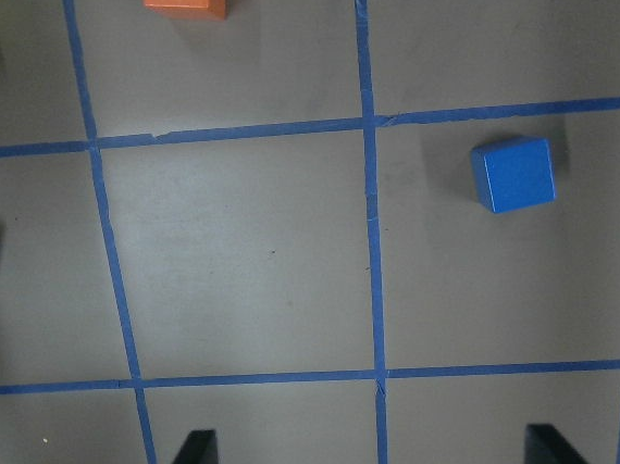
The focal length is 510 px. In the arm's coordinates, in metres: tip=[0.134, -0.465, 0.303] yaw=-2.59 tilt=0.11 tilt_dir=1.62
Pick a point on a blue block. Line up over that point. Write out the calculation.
Blue block: at (513, 170)
Where the gripper would land: (364, 253)
Gap right in the picture ≈ 0.115 m
Gap up in the picture ≈ 0.075 m
Picture right, in the arm's axes = (cos(yaw), sin(yaw)) = (cos(-2.59), sin(-2.59)) = (-0.852, -0.524)
Picture up, in the arm's axes = (-sin(yaw), cos(yaw)) = (0.524, -0.852)
Move = gap right × picture right + gap up × picture up = 0.115 × (-0.852, -0.524) + 0.075 × (0.524, -0.852) = (-0.059, -0.124) m
Target = tip + move = (0.134, -0.465) + (-0.059, -0.124) = (0.075, -0.589) m
Length of the move = √((-0.059)² + (-0.124)²) = 0.137 m
Lined up to begin with (within 0.02 m)? 0.137 ≥ 0.02, so no
